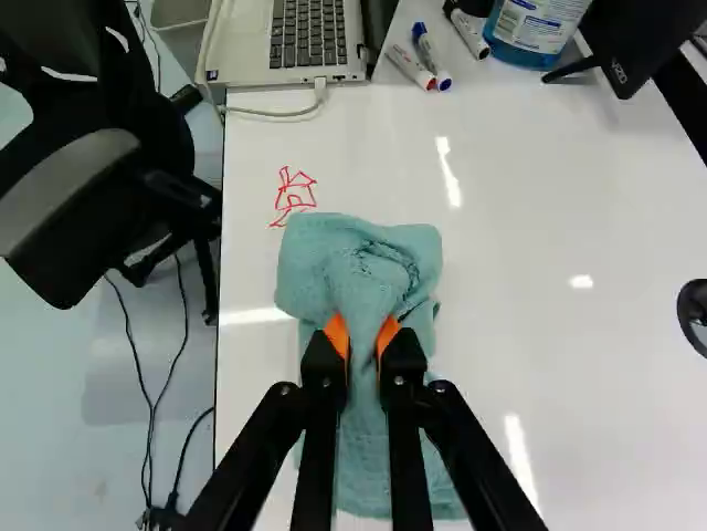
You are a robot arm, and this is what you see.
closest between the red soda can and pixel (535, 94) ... no red soda can visible
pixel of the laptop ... (315, 39)
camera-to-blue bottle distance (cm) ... 31.4
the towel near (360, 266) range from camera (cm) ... 16.3
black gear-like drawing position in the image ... not visible
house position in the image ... (295, 198)
